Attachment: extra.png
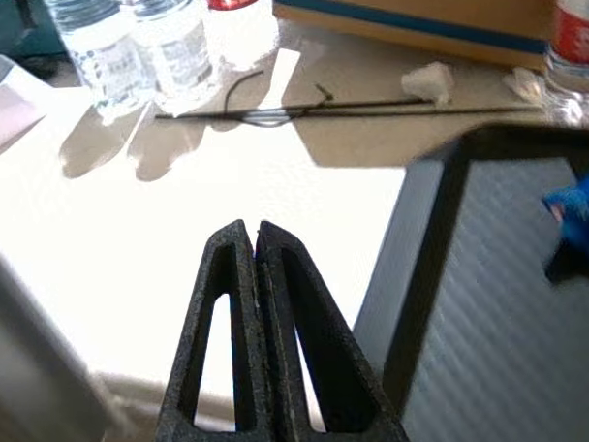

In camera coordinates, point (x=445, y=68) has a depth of 0.525m.
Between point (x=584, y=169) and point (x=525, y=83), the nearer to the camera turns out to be point (x=584, y=169).
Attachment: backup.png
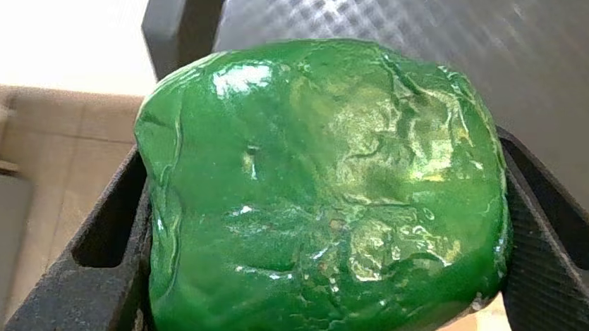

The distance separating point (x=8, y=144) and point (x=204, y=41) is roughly 1.199m.
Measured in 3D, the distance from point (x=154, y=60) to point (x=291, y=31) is 0.080m.
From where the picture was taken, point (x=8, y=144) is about 1.223m away.
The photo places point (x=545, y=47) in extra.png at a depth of 0.503m.
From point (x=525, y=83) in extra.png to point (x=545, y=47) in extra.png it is 0.028m.
